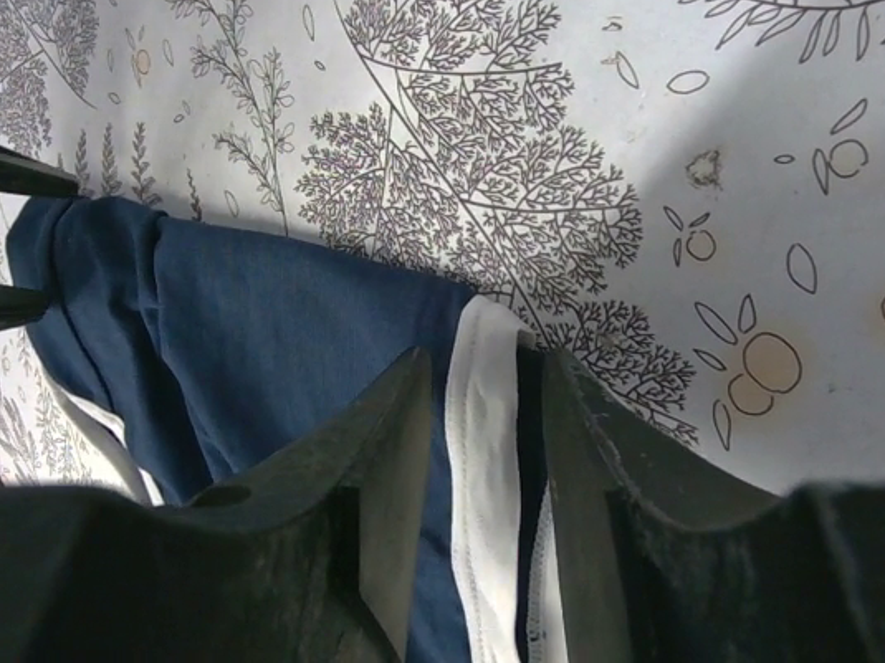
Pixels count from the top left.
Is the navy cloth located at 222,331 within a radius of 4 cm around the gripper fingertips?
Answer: no
